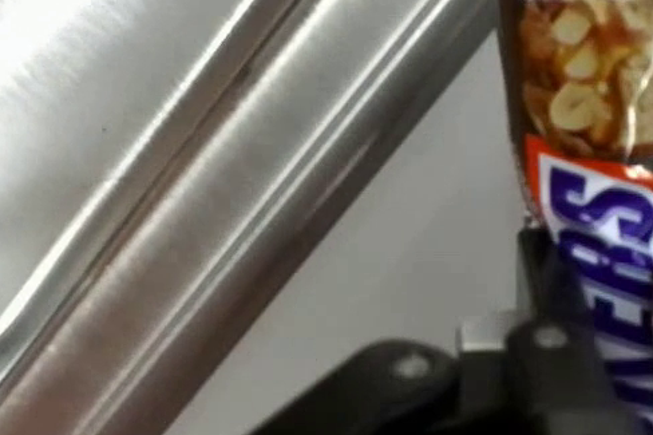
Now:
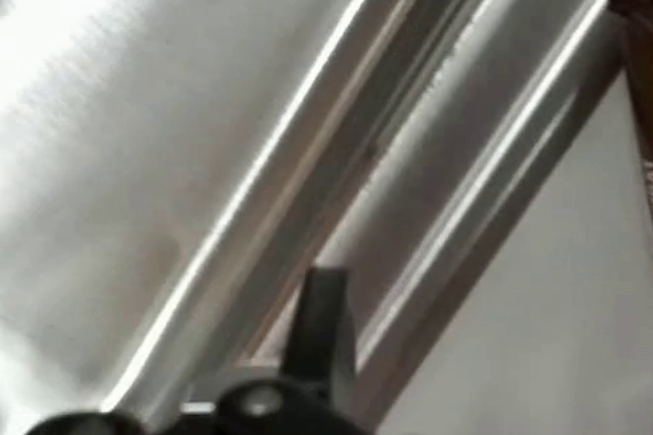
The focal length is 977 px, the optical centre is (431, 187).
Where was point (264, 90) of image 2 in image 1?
[183, 36]
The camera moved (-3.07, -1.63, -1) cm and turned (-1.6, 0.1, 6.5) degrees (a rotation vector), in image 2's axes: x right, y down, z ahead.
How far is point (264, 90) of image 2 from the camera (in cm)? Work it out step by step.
Match in image 1: (183, 36)
Lens distortion: small
Without the rotation = (183, 36) rotated by (1.6, -0.1, -6.5) degrees = (163, 37)
Disparity in x = 163 - 264 = -101 px
Pixels from centre = 163 - 431 = -268 px
Depth = (focal length * move right - pixels from centre * move ahead) / disparity = (977 * (-3.07) - (-268) * (-1)) / (-101) = (-2999.39 - 268) / (-101) = -3267.39 / (-101) = 32.4 cm
